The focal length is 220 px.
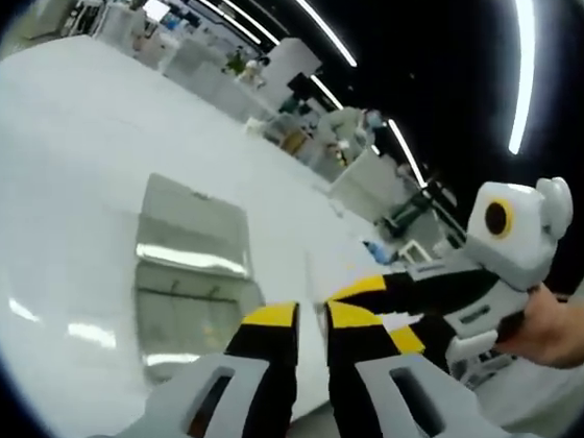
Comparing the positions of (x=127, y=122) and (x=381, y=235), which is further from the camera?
(x=381, y=235)

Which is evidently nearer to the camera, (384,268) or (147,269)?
(147,269)

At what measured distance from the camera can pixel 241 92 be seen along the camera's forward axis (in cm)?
105.4

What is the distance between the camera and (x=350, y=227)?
3.698ft

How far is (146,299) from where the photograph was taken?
0.645ft

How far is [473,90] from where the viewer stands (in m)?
1.829

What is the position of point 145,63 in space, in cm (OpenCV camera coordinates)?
(-165.5, -164.3, 155.5)

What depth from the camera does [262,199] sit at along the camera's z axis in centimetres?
61.1

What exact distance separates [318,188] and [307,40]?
472.7 cm

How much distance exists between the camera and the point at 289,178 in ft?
3.197

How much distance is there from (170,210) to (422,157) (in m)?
5.503

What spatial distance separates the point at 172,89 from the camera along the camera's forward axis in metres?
0.730

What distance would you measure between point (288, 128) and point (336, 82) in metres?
2.700

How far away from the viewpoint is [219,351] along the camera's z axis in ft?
0.703

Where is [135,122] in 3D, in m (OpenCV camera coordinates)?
(-0.378, -0.218, 0.390)

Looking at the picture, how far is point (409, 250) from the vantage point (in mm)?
1208

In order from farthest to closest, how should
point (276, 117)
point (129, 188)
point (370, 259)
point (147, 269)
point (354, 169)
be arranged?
1. point (276, 117)
2. point (354, 169)
3. point (370, 259)
4. point (129, 188)
5. point (147, 269)

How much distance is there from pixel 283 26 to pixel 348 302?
5830 millimetres

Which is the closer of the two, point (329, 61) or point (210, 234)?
point (210, 234)

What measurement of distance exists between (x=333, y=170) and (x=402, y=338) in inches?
64.12

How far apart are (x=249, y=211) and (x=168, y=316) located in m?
0.338

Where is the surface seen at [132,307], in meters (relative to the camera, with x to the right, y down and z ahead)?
(-0.172, 0.096, 0.178)

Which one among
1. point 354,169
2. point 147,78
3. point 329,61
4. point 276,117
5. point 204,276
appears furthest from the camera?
point 329,61
